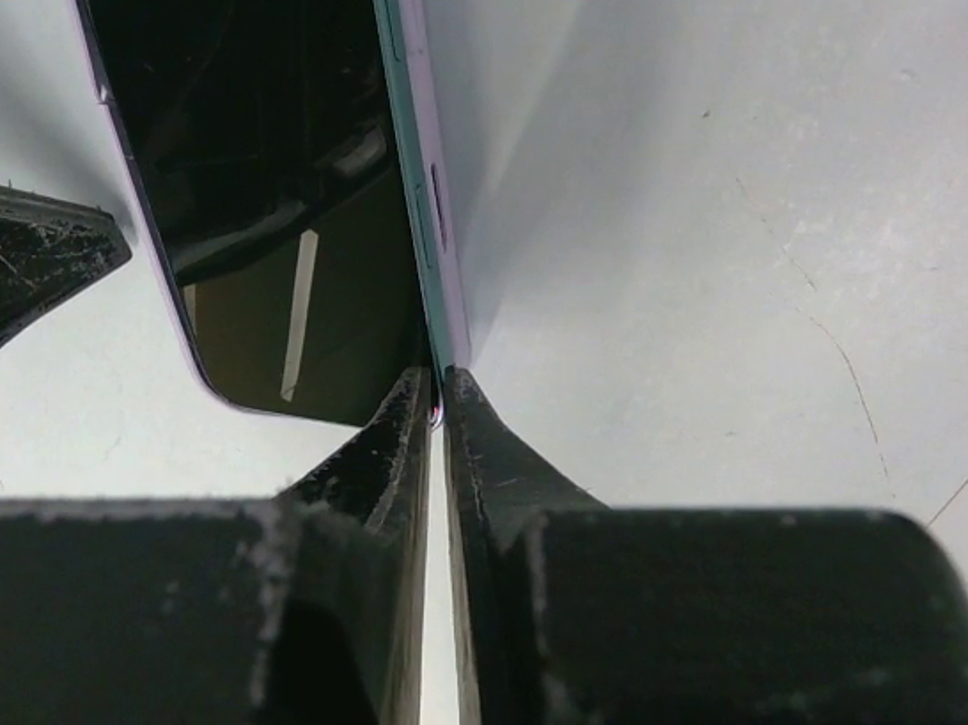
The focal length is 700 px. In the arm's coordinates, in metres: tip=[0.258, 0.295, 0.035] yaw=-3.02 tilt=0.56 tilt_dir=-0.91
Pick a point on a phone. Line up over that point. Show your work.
Phone: pixel (263, 94)
Spot straight below the gripper: (457, 352)
Gap right in the image ≈ -0.038 m
Gap up in the image ≈ 0.059 m
Image right, in the arm's axes = (cos(yaw), sin(yaw)) = (cos(-3.02), sin(-3.02)) = (-0.993, -0.121)
Image up, in the arm's axes = (-sin(yaw), cos(yaw)) = (0.121, -0.993)
Move = gap right · image right + gap up · image up = -0.038 · (-0.993, -0.121) + 0.059 · (0.121, -0.993) = (0.045, -0.054) m
Goal = tip + move = (0.258, 0.295) + (0.045, -0.054) = (0.303, 0.241) m
Length of the move = √(0.045² + (-0.054)²) = 0.070 m
Lined up before moving (within 0.02 m)? 0.070 ≥ 0.02, so no
